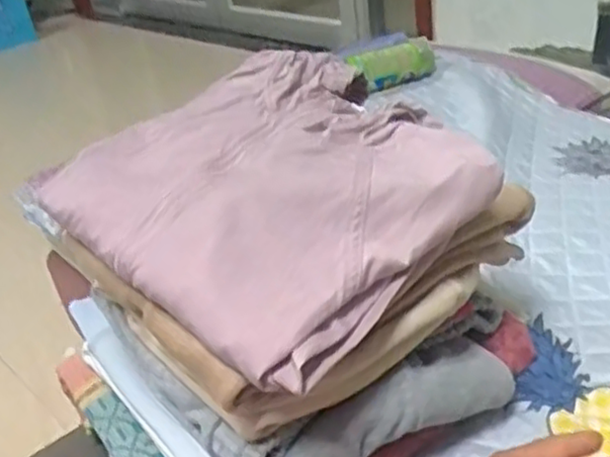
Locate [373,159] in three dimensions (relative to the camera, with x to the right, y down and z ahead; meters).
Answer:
(0.050, -0.051, 0.523)

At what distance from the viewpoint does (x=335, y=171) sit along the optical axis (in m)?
0.516

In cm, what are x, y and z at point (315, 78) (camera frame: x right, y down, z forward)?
(0.9, -13.0, 61.3)

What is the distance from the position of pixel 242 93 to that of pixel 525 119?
688 millimetres

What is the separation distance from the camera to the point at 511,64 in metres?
1.397

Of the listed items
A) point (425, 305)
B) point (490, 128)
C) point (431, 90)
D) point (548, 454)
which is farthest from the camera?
point (431, 90)

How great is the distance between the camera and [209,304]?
45.5 centimetres

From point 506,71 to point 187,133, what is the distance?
93.8cm

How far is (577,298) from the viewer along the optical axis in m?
0.730

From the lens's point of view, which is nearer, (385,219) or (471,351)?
(385,219)

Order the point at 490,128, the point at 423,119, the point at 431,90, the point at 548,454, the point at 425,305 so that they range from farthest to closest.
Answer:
the point at 431,90 > the point at 490,128 > the point at 423,119 > the point at 425,305 > the point at 548,454

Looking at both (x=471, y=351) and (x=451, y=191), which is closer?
(x=451, y=191)

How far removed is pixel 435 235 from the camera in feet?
1.607

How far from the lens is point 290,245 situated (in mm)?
478

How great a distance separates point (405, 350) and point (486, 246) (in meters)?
0.112

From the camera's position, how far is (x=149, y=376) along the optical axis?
0.576 m

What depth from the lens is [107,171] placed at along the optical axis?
0.608 m

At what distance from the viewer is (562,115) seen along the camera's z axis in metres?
1.184

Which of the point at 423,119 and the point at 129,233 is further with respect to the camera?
the point at 423,119

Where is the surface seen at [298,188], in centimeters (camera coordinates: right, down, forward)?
(-0.4, -2.8, 50.5)

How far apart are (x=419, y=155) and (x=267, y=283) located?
152mm

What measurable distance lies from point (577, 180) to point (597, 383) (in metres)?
0.396

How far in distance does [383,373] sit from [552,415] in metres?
0.172
